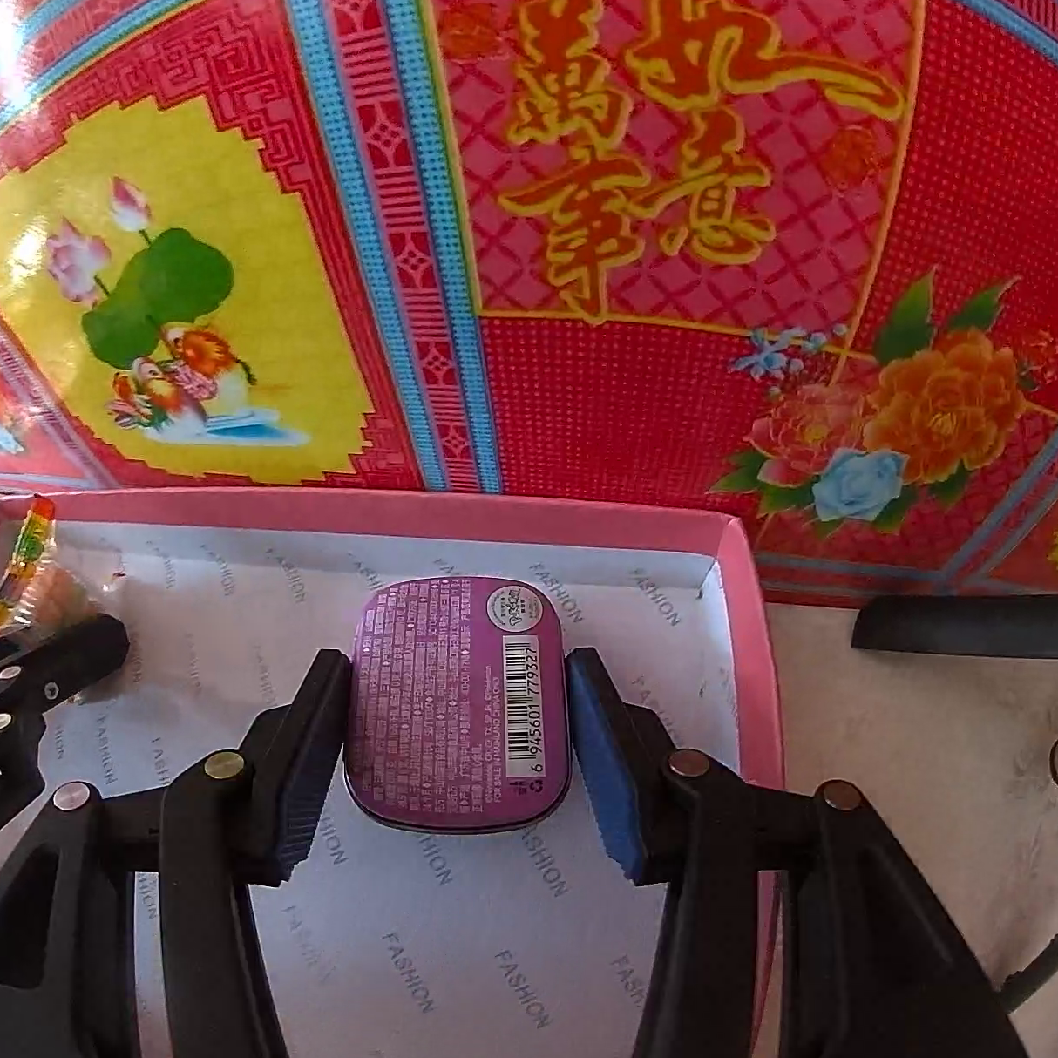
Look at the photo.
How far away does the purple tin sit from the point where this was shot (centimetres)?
10.0 cm
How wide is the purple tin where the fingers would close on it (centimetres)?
4.4 cm
